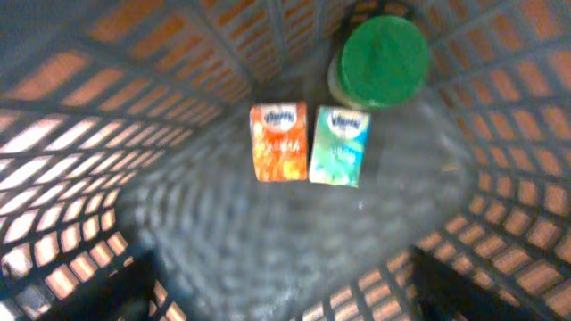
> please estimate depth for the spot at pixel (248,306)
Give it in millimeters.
336 millimetres
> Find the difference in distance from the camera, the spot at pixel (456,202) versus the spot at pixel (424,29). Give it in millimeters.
64 millimetres
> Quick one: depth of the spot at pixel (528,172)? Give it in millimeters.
236 millimetres
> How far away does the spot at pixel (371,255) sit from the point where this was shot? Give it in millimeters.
322 millimetres
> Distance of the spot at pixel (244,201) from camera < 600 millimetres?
yes
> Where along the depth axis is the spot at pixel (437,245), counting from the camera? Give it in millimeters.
285 millimetres
